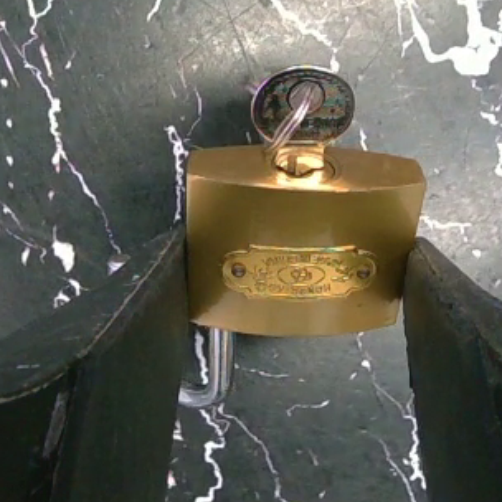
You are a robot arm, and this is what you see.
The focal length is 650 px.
Prompt: Planning a pinch grasp: is the small padlock at [301, 227] narrower than the 0.9 inches finger gap? Write 1 for yes and 0 for no.
Response: 0

